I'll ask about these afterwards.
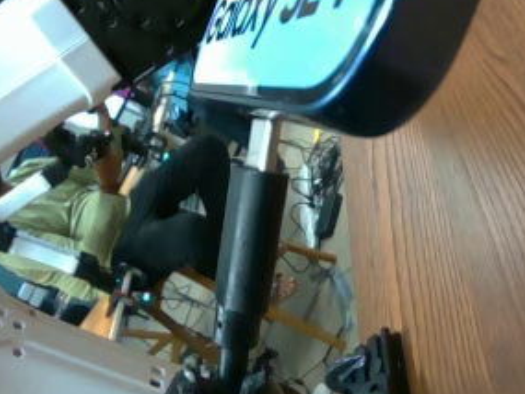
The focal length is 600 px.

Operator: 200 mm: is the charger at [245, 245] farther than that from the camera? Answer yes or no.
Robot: no
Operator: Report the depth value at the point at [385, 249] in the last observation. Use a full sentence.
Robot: The depth at the point at [385, 249] in the last observation is 631 mm.
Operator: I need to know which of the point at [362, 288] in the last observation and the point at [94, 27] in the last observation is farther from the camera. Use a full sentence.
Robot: Of the pair the point at [362, 288] in the last observation and the point at [94, 27] in the last observation, the one farther out is the point at [362, 288] in the last observation.
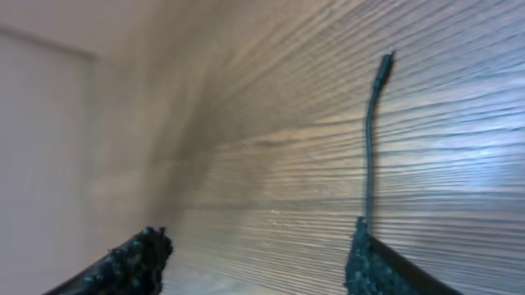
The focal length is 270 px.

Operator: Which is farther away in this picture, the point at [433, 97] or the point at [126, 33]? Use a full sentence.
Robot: Seen from the camera, of the point at [433, 97] and the point at [126, 33] the further one is the point at [126, 33].
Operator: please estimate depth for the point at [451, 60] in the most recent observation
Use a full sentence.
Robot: The depth at the point at [451, 60] in the most recent observation is 183 mm.
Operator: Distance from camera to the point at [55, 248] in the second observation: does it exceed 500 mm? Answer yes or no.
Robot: yes
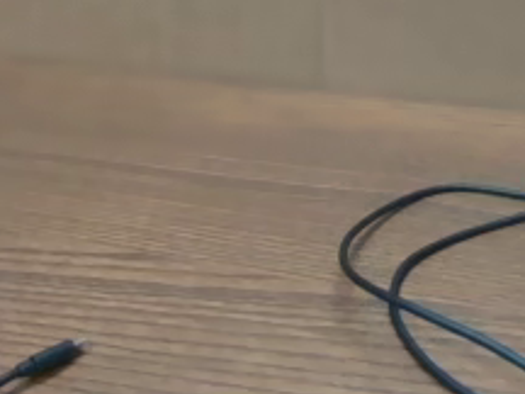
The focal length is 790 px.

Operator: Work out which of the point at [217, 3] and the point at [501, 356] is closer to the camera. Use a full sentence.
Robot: Between the point at [217, 3] and the point at [501, 356], the one that comes first in depth is the point at [501, 356].
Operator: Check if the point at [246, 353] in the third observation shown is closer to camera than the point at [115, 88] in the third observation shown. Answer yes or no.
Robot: yes
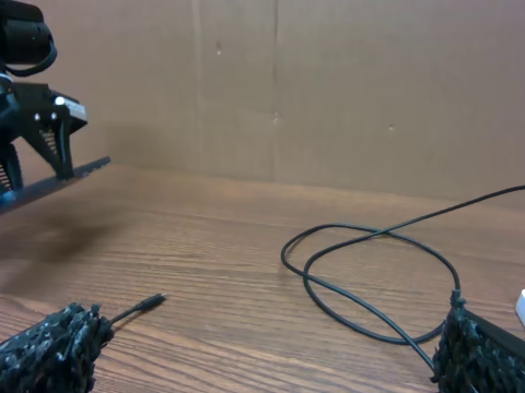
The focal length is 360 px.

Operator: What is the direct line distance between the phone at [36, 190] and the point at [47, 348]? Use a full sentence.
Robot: The straight-line distance between the phone at [36, 190] and the point at [47, 348] is 331 mm.
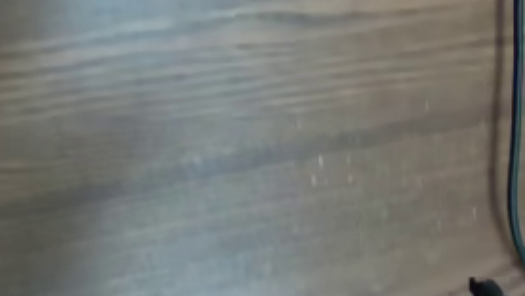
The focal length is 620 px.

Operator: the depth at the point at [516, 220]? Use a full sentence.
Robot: In camera coordinates, the point at [516, 220] has a depth of 372 mm.
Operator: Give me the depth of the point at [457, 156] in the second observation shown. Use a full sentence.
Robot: Along the camera's viewing axis, the point at [457, 156] in the second observation shown is 177 mm out.
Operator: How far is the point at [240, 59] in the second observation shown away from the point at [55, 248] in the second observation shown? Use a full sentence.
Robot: The 3D distance between the point at [240, 59] in the second observation shown and the point at [55, 248] in the second observation shown comes to 754 mm.
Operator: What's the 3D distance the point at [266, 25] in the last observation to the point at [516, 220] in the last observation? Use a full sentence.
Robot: The segment joining the point at [266, 25] in the last observation and the point at [516, 220] in the last observation has a length of 183 mm.
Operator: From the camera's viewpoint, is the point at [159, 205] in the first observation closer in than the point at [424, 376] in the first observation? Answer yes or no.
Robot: no
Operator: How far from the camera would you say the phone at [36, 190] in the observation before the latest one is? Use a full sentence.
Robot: The phone at [36, 190] in the observation before the latest one lies at roughly 352 mm from the camera.
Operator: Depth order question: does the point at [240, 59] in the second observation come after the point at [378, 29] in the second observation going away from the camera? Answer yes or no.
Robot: yes
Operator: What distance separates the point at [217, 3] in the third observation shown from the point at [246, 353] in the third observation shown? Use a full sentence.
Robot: Taking depth into account, the point at [217, 3] in the third observation shown and the point at [246, 353] in the third observation shown are 357 mm apart.
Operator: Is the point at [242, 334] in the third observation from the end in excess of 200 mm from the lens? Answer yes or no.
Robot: yes
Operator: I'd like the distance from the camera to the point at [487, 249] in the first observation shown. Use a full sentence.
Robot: The distance between the camera and the point at [487, 249] in the first observation shown comes out to 504 mm.
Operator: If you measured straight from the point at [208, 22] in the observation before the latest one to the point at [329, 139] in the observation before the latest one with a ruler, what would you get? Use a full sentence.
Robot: distance from the point at [208, 22] in the observation before the latest one to the point at [329, 139] in the observation before the latest one is roughly 280 mm
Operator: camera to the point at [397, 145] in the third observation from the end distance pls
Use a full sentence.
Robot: The estimated depth of the point at [397, 145] in the third observation from the end from the camera is 563 mm.
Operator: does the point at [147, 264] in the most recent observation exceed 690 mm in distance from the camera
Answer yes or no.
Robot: no
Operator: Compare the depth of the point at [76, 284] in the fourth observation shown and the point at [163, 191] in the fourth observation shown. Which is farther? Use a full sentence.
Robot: Depth comparison of the point at [76, 284] in the fourth observation shown and the point at [163, 191] in the fourth observation shown: the farther is the point at [163, 191] in the fourth observation shown.
